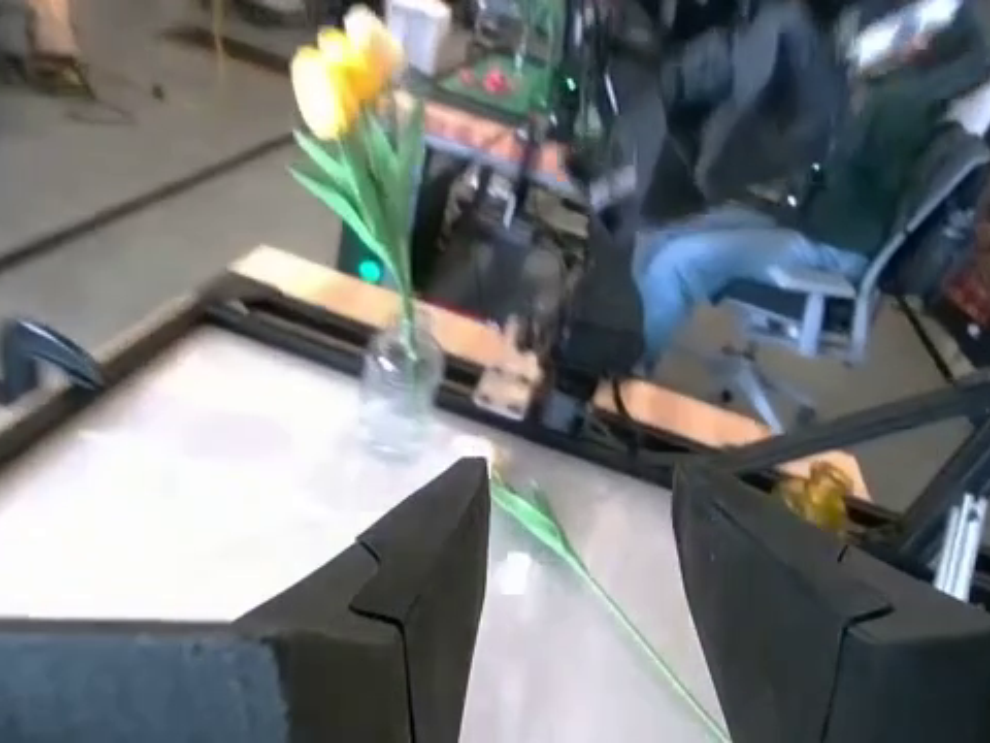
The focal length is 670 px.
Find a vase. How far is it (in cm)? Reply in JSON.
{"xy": [403, 360], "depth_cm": 55.0}
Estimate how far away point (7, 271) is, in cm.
201.7
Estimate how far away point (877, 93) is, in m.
0.261
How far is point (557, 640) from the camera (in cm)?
48.0
